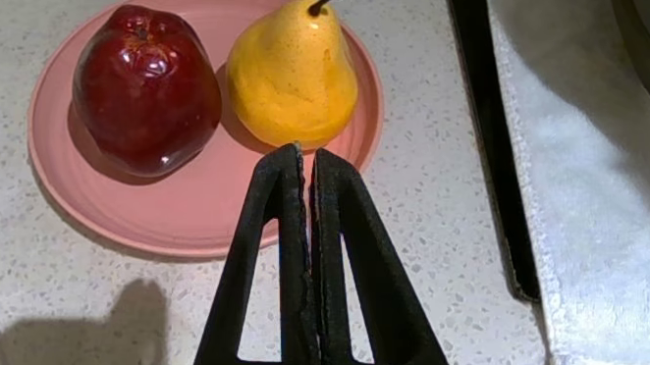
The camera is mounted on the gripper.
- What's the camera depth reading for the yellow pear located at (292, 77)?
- The depth is 30.4 cm.
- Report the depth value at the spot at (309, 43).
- Somewhere near 29.6 cm.
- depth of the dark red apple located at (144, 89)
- It's 27.5 cm away.
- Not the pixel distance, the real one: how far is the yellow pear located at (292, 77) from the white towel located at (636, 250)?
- approx 19.2 cm
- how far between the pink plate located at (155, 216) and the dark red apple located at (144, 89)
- I get 7.1 cm.
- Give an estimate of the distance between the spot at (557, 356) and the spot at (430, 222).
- Around 8.6 cm, point to point.
